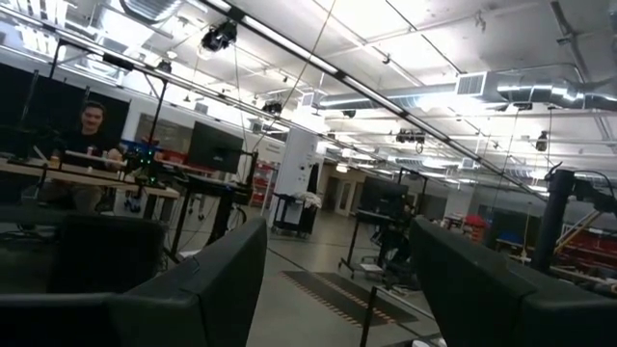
Query: closest to cam between the surface at 174,40 and the surface at 288,329?
Result: The surface at 288,329.
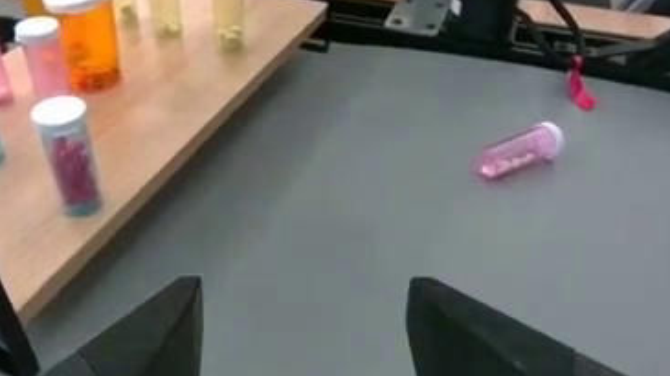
Query: closest to cam between the surface at 338,301 and the surface at 265,188?
Result: The surface at 338,301.
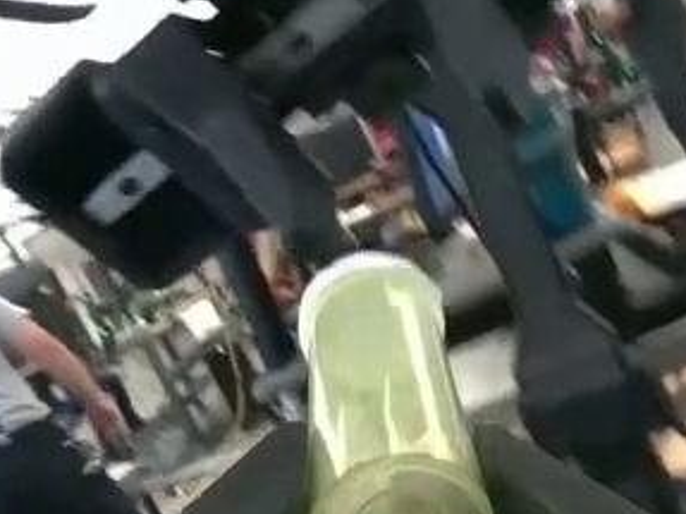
Query: closest to cam between the surface at 634,398 and the surface at 118,96?
Result: The surface at 118,96.
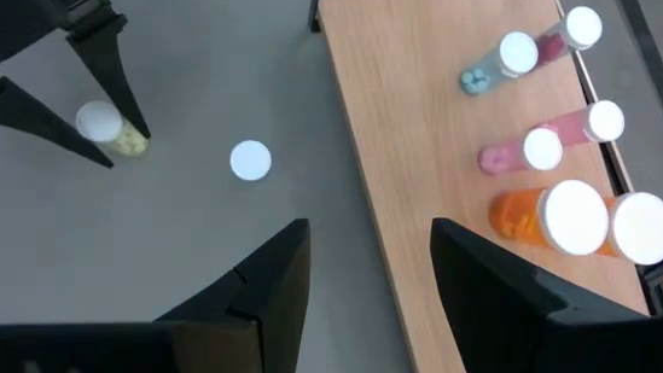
Query: closest to cam between the surface at 51,175 and the surface at 630,77?
Result: The surface at 51,175.
